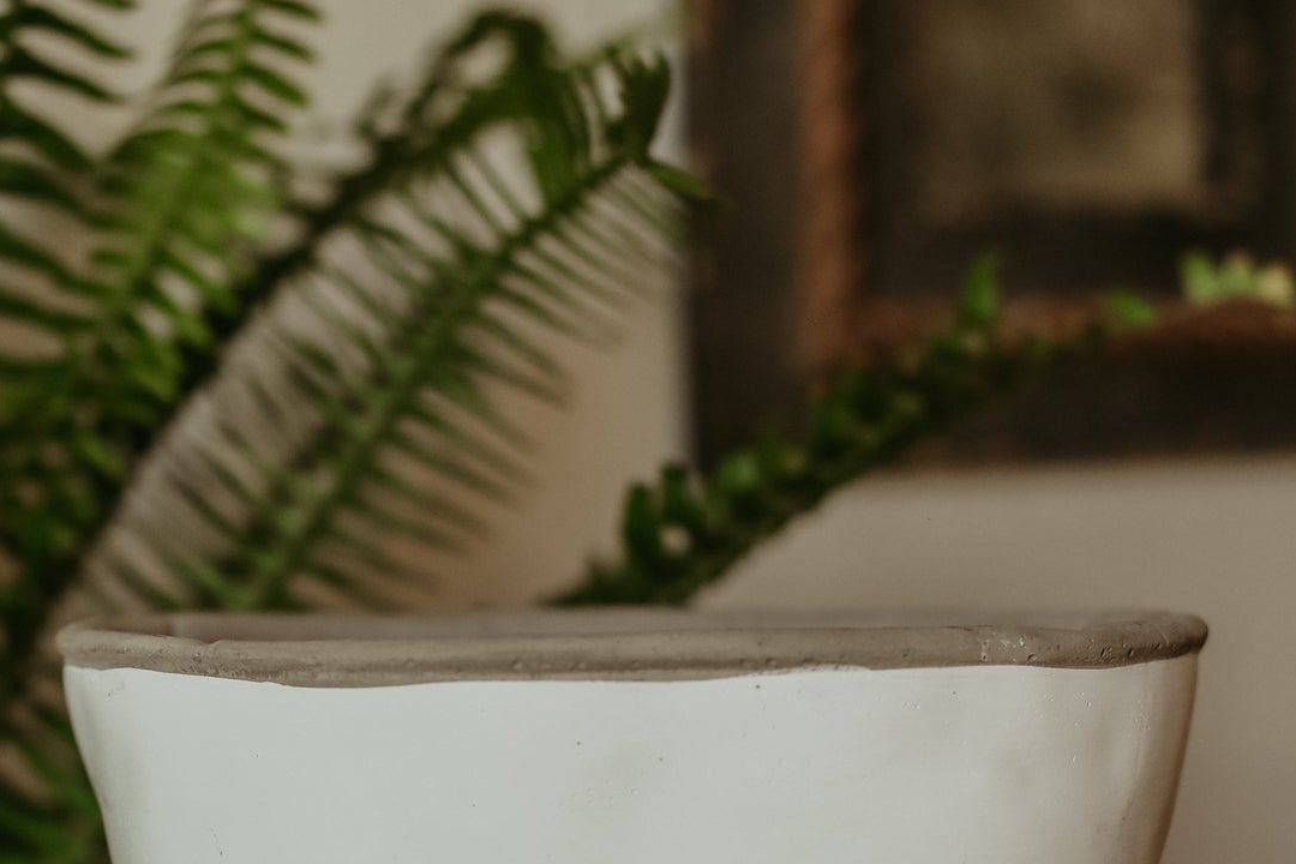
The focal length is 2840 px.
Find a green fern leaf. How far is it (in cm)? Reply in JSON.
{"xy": [423, 329], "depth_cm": 71.3}
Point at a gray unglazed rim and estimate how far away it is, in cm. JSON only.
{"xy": [615, 645], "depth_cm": 51.7}
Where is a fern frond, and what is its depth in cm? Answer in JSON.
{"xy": [179, 211], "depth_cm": 66.8}
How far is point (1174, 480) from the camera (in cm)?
88.9
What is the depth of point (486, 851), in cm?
51.8
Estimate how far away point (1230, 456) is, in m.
0.89
